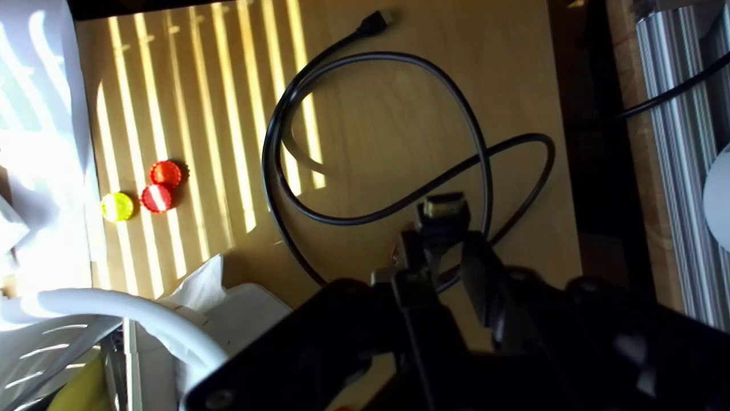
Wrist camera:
Let me know whether the yellow cap at pixel 117,207 exceeds 7 centimetres in width. Answer in JSON.
Answer: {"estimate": false}
Depth of the yellow cap at pixel 117,207 from the viewer? I need it in cm. Answer in JSON.
Answer: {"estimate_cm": 44.1}
